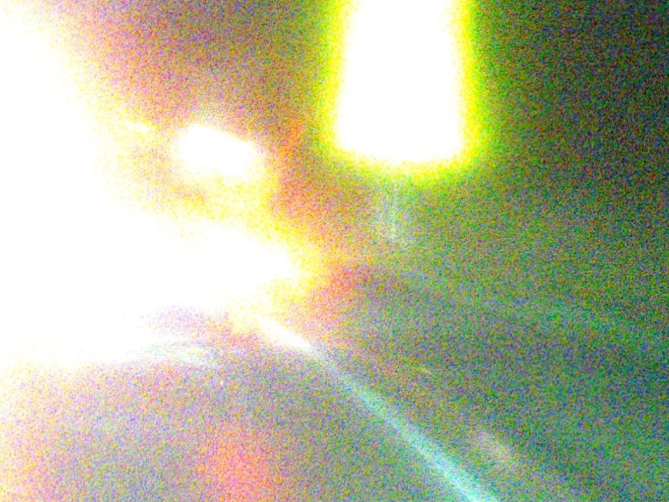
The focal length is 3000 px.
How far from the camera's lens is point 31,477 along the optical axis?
1890 centimetres

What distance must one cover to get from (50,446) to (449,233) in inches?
1481

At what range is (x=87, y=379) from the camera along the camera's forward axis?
19189 millimetres

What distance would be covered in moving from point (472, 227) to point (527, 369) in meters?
2.83

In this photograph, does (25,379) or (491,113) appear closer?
(25,379)

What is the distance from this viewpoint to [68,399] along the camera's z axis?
19207 mm

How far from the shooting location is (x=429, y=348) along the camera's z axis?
185 feet

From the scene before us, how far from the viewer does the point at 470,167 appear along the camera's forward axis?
56.6m

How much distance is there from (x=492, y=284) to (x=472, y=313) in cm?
69

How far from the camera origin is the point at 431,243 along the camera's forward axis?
56570 millimetres

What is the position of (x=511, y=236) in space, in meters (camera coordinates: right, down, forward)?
(3.31, -0.27, 56.51)

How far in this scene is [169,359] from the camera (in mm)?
19214

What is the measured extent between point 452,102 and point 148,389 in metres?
37.7

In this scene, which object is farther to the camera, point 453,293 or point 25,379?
point 453,293

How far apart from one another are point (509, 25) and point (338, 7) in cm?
322

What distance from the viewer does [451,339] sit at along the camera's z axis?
5654cm

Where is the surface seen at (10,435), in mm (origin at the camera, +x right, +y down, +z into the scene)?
(-2069, 1174, 19115)

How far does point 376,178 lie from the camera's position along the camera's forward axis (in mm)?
56475

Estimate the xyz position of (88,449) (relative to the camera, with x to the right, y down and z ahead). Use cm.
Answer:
(-157, 126, 1909)

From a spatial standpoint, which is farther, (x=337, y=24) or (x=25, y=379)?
(x=337, y=24)

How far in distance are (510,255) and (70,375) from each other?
3778cm
